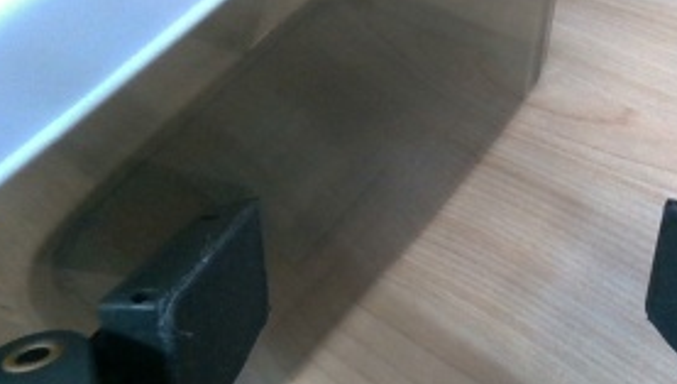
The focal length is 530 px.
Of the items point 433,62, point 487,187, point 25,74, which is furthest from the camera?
point 487,187

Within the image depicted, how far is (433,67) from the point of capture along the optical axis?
12.9 cm

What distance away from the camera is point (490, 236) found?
165 millimetres

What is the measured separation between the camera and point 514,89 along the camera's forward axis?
0.584ft

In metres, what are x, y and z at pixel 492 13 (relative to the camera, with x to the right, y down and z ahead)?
(0.043, -0.050, 0.145)

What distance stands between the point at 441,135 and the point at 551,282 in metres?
0.055

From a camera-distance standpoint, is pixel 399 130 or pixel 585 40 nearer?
pixel 399 130

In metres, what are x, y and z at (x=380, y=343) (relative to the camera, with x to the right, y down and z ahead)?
(0.013, 0.045, 0.158)

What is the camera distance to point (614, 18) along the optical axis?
19.8 cm

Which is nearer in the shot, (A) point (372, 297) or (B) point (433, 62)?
(B) point (433, 62)

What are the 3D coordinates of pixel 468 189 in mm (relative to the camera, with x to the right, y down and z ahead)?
(44, -1, 177)

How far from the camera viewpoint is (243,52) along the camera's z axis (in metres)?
0.080

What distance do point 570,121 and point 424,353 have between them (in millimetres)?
96

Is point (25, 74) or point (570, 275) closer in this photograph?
point (25, 74)

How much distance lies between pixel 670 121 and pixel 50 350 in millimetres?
182

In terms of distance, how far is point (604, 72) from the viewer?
18.5cm

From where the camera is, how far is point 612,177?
16.3cm

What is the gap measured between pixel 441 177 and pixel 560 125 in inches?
1.91

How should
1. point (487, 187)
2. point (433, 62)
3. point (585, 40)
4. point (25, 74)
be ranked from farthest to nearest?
point (585, 40) > point (487, 187) > point (433, 62) > point (25, 74)

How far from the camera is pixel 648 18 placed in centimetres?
19.3

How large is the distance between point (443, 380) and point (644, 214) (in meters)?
0.080

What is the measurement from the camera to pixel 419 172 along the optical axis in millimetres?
161

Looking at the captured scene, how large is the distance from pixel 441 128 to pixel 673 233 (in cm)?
8.0
